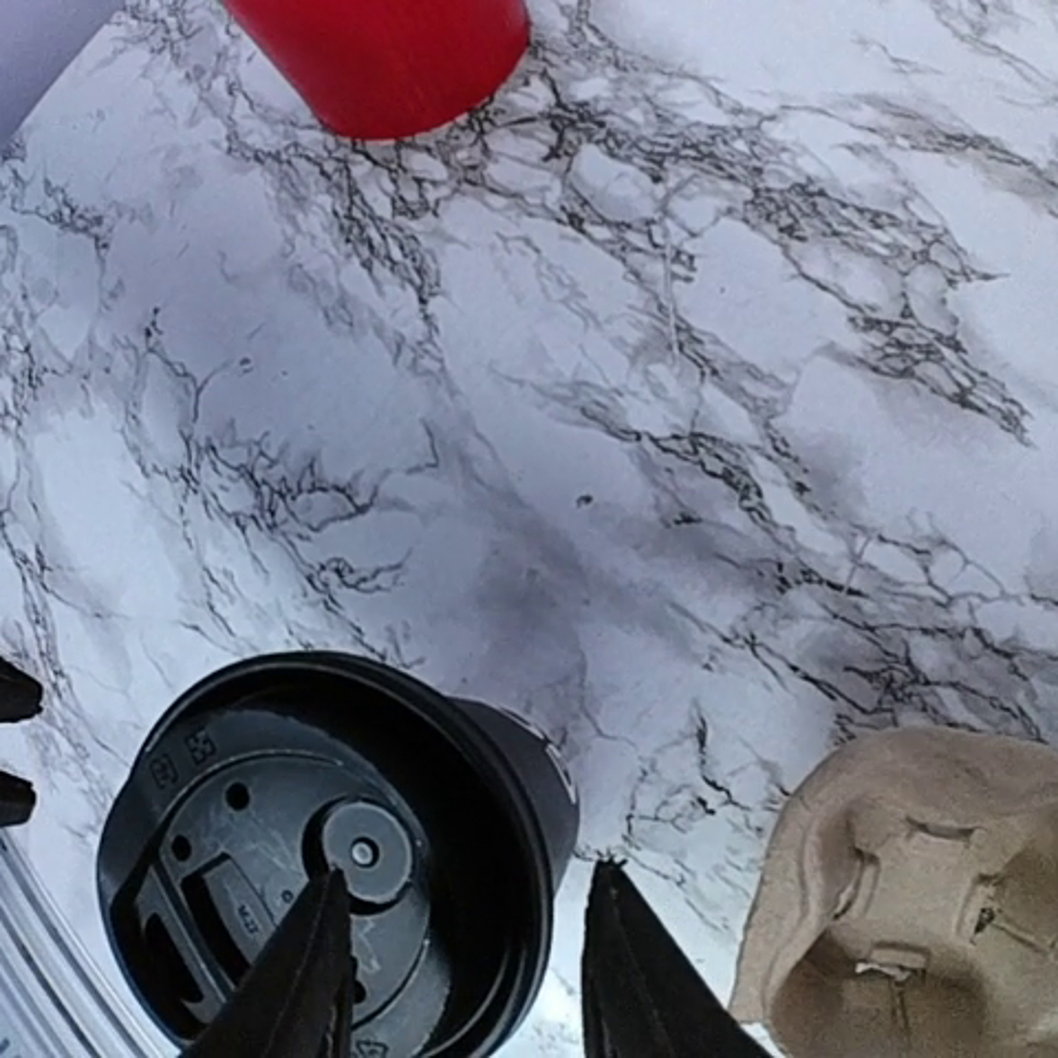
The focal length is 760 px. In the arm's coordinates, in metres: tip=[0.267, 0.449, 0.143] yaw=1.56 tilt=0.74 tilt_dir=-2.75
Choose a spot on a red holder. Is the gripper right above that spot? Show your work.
Red holder: at (380, 67)
Spot straight below the gripper: (497, 883)
Error right in the image ≈ -0.060 m
Error up in the image ≈ 0.246 m
Image right, in the arm's axes = (cos(yaw), sin(yaw)) = (cos(1.56), sin(1.56)) = (0.011, 1.000)
Image up, in the arm's axes = (-sin(yaw), cos(yaw)) = (-1.000, 0.011)
Move = error right · image right + error up · image up = -0.060 · (0.011, 1.000) + 0.246 · (-1.000, 0.011) = (-0.247, -0.057) m
New position = tip + move = (0.267, 0.449) + (-0.247, -0.057) = (0.020, 0.392) m
Length of the move = √((-0.247)² + (-0.057)²) = 0.253 m
Lined up (within 0.02 m)? 0.253 ≥ 0.02, so no
